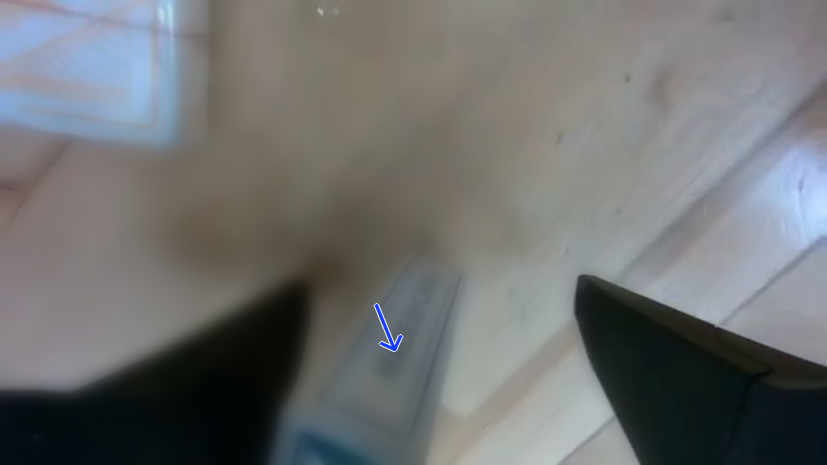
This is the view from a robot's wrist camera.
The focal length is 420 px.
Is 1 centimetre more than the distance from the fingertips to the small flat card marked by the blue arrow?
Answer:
no
